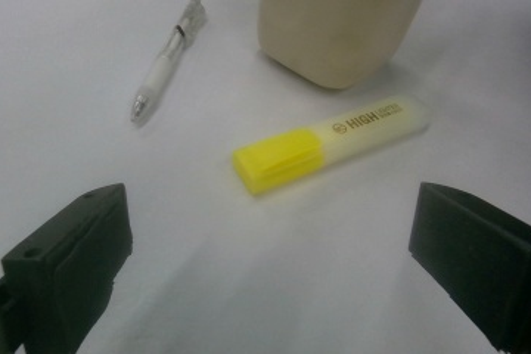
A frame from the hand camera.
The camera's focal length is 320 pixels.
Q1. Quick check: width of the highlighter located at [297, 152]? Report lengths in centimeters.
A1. 2.3 centimeters

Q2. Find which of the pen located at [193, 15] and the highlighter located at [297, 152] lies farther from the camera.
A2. the pen

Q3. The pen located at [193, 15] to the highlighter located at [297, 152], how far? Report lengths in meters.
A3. 0.161 meters

